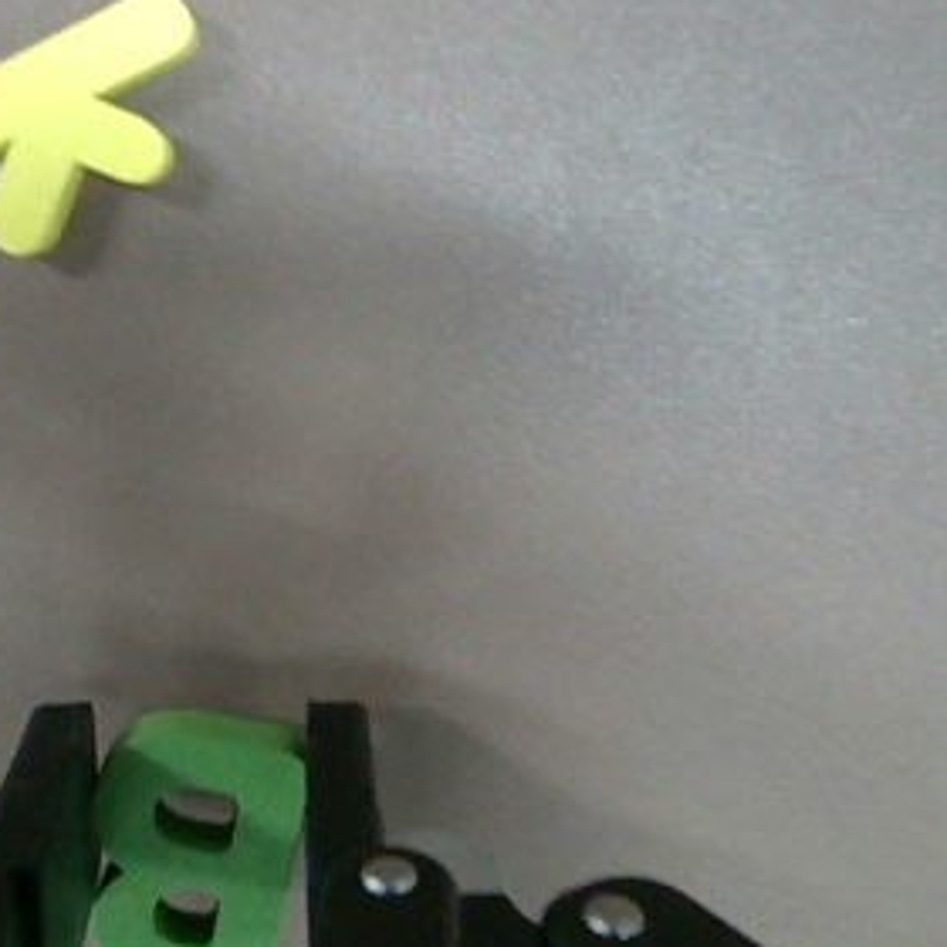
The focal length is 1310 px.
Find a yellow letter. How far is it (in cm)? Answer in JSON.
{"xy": [69, 120], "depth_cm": 15.7}
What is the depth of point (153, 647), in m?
0.166
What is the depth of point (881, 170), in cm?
15.9
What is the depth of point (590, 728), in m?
0.163
